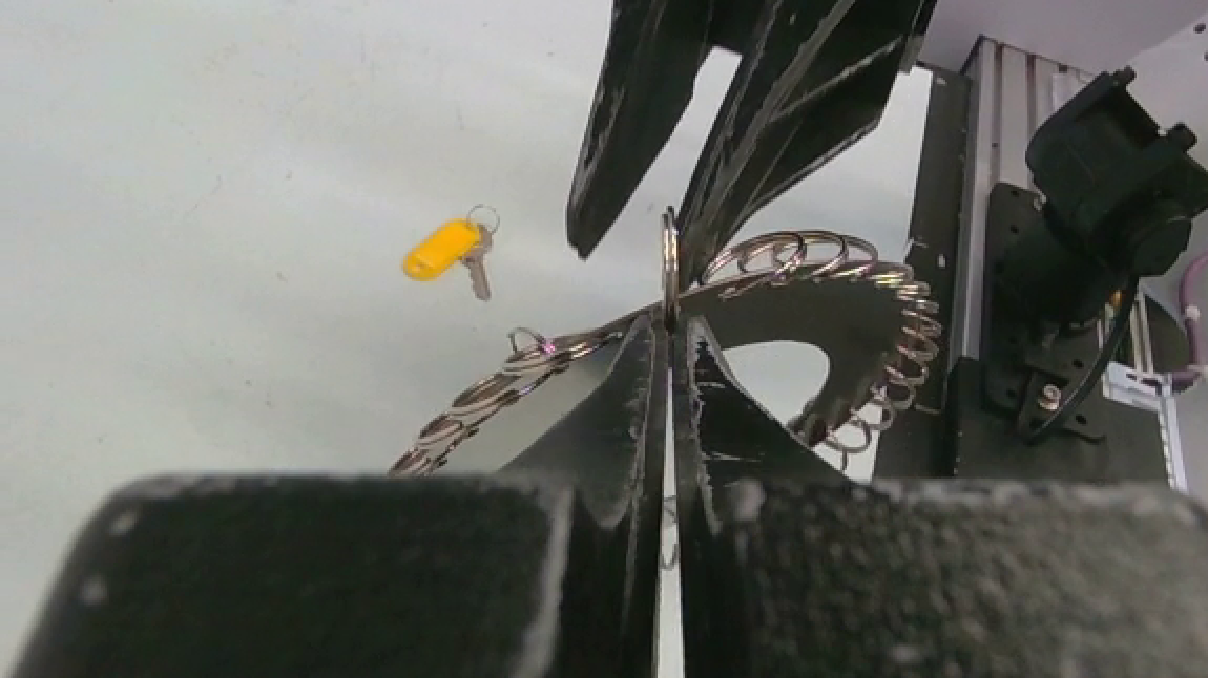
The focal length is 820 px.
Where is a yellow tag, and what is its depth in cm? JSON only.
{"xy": [454, 238], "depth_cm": 46.7}
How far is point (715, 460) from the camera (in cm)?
8.1
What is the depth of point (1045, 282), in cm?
48.2
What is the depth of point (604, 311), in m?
0.454
